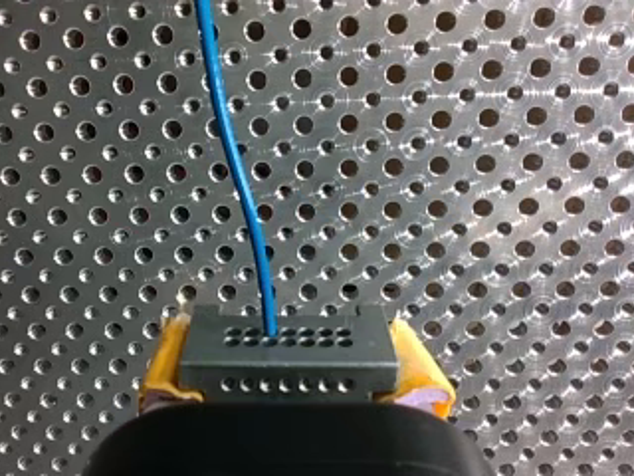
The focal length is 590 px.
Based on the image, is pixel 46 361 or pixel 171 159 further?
pixel 46 361

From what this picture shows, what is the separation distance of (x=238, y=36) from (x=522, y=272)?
0.168m

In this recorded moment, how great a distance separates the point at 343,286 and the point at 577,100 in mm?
131

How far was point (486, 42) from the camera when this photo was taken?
26.0 cm

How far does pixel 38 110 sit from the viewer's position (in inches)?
10.58

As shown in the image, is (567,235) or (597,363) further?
(597,363)

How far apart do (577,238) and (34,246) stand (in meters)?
0.258

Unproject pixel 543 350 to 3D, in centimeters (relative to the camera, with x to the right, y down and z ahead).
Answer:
(11.1, 5.5, 29.9)

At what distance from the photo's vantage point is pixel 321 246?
0.285 meters

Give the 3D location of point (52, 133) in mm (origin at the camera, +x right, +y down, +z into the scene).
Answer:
(-125, -49, 277)

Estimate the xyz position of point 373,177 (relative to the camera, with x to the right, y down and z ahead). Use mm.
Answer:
(26, -28, 276)

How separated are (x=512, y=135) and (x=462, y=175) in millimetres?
27

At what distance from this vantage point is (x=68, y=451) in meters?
0.319

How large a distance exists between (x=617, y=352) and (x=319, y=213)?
15.9 cm

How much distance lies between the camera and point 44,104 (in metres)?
0.268

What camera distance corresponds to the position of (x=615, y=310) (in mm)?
291

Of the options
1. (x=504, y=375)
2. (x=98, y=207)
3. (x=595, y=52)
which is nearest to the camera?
(x=595, y=52)

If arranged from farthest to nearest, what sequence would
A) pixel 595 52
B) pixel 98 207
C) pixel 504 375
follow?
pixel 504 375 > pixel 98 207 > pixel 595 52

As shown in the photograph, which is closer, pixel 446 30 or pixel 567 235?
pixel 446 30

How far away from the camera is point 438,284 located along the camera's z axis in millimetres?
290

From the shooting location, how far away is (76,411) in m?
0.312

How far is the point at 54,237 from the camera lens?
285 mm

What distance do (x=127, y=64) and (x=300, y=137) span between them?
0.083 metres
